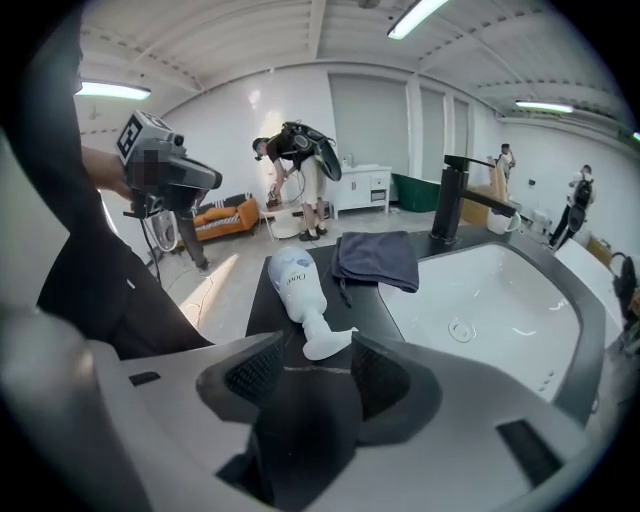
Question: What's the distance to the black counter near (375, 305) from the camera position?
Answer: Approximately 18.6 cm.

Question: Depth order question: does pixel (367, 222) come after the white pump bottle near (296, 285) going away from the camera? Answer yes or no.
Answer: Yes.

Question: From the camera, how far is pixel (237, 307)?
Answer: Approximately 116.8 cm.

